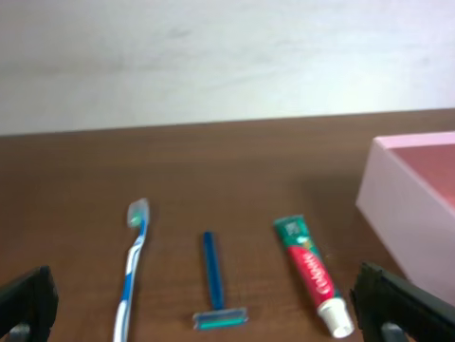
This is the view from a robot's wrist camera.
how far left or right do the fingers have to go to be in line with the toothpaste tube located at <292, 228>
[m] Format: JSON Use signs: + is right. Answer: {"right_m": 0.093}
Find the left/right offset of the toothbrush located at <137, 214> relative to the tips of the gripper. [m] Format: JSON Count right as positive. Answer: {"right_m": -0.087}
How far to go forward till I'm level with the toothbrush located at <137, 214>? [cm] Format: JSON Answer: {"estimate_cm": 25.0}
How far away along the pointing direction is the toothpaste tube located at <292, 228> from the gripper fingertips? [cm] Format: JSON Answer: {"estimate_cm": 20.8}
